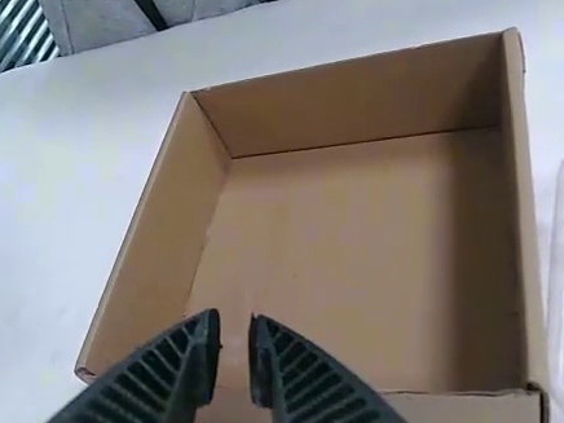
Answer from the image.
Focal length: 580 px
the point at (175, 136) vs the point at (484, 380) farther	the point at (175, 136)
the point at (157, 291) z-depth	26.4 cm
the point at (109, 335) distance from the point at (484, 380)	14.5 cm
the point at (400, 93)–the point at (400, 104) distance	0.6 cm
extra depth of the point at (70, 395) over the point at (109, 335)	4.4 cm
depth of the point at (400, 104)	28.7 cm
